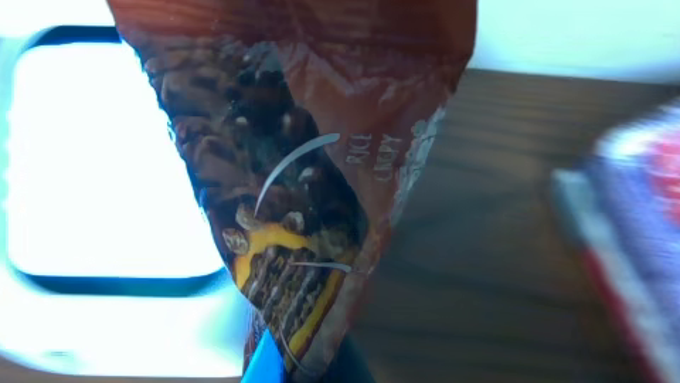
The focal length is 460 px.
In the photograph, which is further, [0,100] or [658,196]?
[658,196]

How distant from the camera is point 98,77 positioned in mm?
137

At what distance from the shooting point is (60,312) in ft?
0.43

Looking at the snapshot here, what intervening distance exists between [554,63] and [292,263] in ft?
0.79

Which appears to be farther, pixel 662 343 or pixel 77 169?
pixel 662 343

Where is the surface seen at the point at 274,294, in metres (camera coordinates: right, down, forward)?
(-0.010, 0.016, 0.071)

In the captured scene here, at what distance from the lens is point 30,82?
13.4 cm

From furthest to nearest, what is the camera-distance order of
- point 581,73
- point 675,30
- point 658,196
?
point 581,73 > point 675,30 > point 658,196

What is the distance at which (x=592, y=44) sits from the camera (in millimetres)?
246

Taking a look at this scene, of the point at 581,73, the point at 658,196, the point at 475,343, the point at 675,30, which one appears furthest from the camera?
the point at 581,73

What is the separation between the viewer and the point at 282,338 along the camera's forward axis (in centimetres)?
7.1

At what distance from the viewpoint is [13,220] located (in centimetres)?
13.1

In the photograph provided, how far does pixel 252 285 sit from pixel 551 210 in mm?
202

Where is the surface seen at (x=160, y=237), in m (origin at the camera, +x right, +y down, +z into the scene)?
(-0.055, 0.014, 0.136)

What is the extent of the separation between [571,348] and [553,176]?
0.273 ft

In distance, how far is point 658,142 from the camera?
19.0 cm

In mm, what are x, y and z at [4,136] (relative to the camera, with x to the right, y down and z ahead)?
(-104, -17, 132)

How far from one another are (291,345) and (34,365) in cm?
16.9

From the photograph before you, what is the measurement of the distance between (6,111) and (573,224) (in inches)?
9.04

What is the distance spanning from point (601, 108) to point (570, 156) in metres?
0.04

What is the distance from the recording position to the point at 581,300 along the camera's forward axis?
0.22m

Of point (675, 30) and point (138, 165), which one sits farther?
point (675, 30)

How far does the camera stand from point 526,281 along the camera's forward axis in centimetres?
22.0
